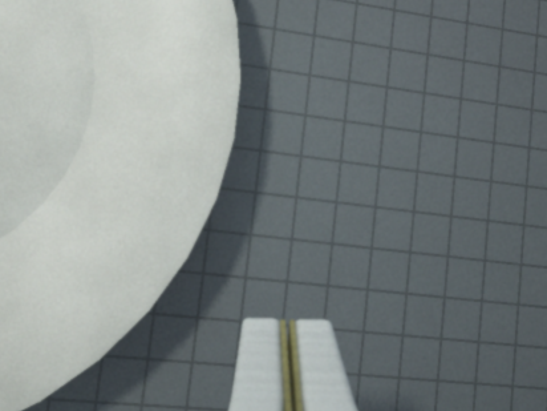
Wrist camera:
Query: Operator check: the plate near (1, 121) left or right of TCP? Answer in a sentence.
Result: For alignment with the plate, the direction of travel is left.
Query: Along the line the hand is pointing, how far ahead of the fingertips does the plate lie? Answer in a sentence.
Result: The plate lies ahead of the gripper tips, along the gripper axis, by 7.5 cm.
